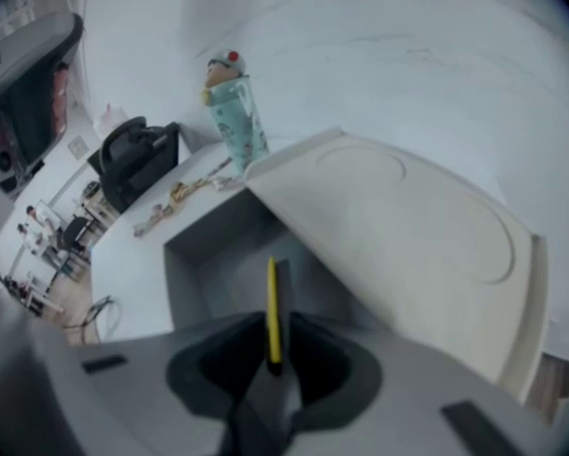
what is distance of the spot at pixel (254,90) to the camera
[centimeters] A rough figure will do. 34 centimetres
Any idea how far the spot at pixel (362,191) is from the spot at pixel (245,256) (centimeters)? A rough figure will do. 13 centimetres
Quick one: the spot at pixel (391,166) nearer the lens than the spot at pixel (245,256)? Yes
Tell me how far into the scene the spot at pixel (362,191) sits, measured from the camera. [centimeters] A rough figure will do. 11 centimetres
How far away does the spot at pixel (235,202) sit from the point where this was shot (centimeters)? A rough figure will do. 16 centimetres
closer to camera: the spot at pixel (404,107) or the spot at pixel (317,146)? The spot at pixel (317,146)
